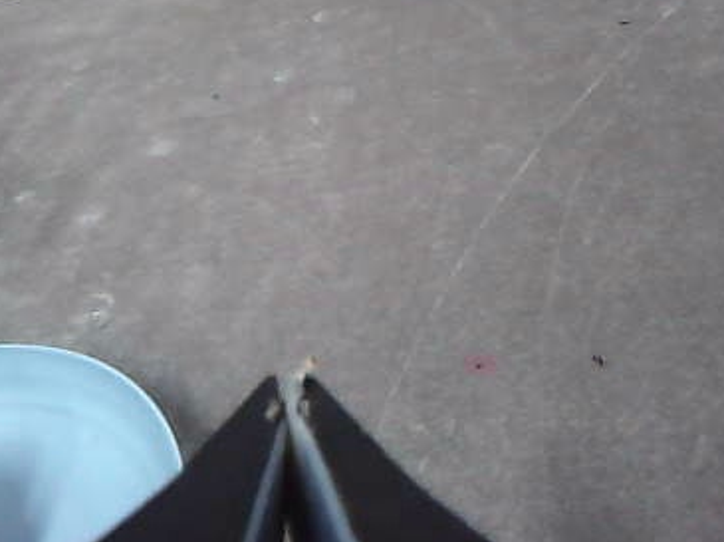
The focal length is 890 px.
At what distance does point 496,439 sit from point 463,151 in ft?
0.555

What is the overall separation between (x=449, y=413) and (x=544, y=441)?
0.031 meters

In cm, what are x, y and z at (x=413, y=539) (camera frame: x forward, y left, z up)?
(8.6, -0.5, -2.5)

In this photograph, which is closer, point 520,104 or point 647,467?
point 647,467

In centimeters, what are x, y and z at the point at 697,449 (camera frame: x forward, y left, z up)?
(26.1, -9.2, -4.9)

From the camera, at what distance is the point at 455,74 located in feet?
1.539

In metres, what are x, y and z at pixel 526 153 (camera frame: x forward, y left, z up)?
(0.396, -0.072, 0.051)

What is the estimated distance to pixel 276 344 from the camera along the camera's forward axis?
32.7 cm

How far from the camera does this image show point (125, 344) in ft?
1.127

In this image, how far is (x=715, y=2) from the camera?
0.472m

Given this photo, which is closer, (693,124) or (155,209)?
(693,124)

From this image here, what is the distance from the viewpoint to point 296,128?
458 mm

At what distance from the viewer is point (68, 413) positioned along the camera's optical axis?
0.303 metres

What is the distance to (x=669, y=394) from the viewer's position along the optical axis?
27.8 centimetres

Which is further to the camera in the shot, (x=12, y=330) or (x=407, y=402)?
(x=12, y=330)

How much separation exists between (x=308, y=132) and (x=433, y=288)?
0.490ft

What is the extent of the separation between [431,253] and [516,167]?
0.065m

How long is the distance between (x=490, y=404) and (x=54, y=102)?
380mm

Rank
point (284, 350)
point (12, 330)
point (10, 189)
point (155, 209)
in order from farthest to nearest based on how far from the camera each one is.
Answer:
point (10, 189)
point (155, 209)
point (12, 330)
point (284, 350)

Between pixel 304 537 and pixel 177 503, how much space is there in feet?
0.076

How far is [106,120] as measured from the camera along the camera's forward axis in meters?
0.511

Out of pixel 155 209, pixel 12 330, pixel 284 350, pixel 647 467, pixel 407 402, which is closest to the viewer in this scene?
pixel 647 467

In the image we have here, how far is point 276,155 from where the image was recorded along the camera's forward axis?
0.439m
